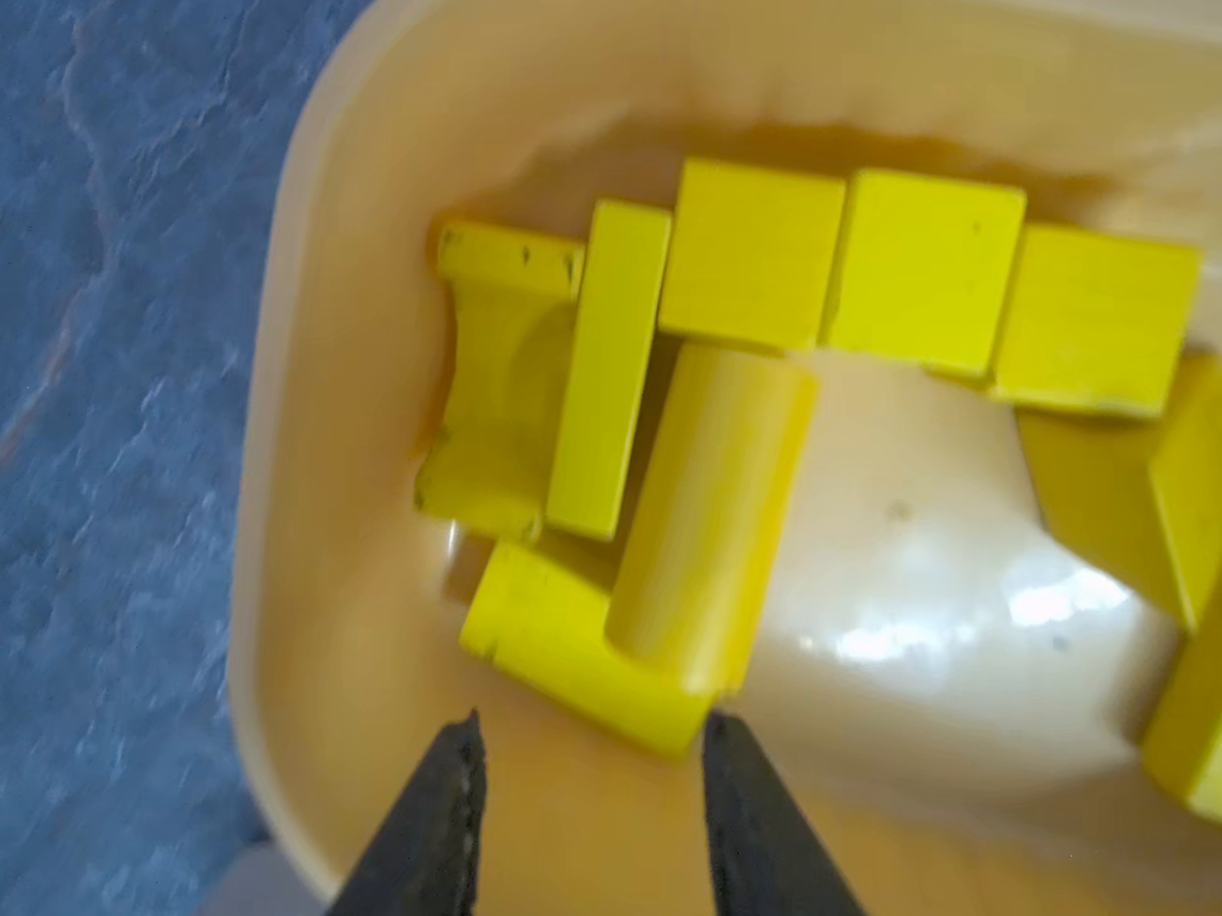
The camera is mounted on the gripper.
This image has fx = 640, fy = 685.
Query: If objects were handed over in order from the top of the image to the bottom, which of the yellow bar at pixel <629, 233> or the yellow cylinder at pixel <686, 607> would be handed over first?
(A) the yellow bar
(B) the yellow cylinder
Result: (A) the yellow bar
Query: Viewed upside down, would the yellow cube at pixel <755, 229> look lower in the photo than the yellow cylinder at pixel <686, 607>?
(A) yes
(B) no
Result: (A) yes
